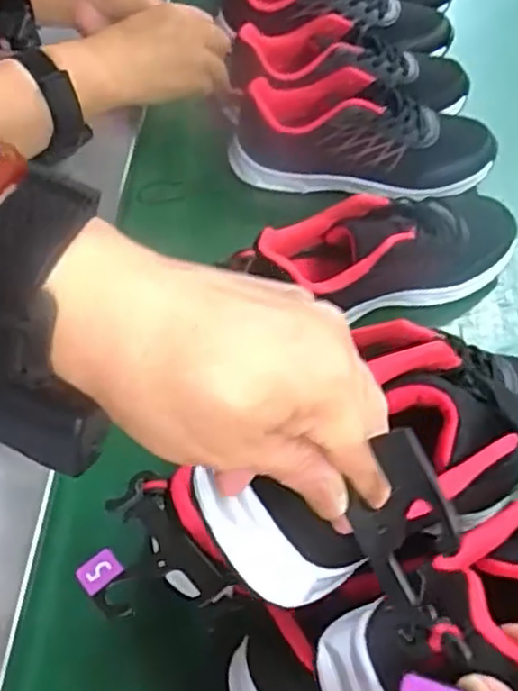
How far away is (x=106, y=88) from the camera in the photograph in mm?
553

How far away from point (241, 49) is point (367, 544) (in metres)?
0.635

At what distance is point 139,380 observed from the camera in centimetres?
19.8

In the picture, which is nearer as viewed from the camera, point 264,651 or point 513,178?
point 264,651

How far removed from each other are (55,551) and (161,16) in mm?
426

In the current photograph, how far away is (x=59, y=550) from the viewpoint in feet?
1.505

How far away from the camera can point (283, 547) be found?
30.7 centimetres

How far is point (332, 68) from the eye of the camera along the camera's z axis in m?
0.694

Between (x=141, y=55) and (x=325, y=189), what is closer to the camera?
(x=141, y=55)

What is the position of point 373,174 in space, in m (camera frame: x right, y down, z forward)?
(0.109, -0.163, 0.679)

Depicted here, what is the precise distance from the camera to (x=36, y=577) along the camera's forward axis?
0.452 meters

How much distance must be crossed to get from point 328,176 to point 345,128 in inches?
1.89

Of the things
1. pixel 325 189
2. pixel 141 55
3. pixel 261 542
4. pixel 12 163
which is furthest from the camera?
pixel 325 189

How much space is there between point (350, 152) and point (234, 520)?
1.499 feet

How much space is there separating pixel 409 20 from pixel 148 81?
1.299 feet

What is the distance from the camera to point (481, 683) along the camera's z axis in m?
0.230

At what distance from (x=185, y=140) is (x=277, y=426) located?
541mm

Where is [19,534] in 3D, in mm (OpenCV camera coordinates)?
(-191, 151, 559)

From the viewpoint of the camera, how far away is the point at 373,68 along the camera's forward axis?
70.4cm

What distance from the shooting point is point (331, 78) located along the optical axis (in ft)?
2.247

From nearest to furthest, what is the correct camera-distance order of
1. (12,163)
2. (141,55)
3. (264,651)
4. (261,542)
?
1. (12,163)
2. (261,542)
3. (264,651)
4. (141,55)

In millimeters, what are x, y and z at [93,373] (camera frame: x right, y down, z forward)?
(-47, 8, 200)

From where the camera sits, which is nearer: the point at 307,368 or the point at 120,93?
the point at 307,368
